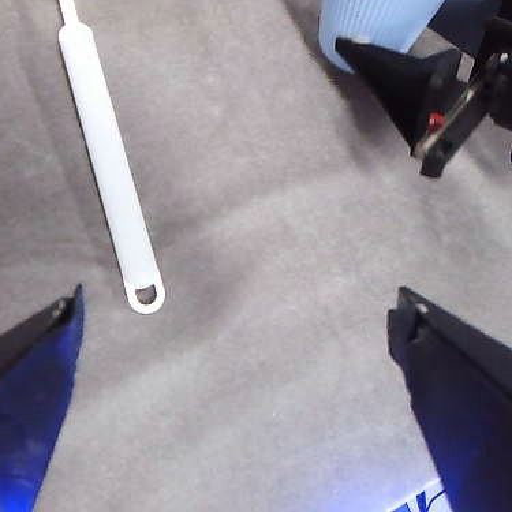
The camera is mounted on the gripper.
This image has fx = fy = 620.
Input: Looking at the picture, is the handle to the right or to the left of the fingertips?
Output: left
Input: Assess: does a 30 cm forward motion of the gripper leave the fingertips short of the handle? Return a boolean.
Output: false
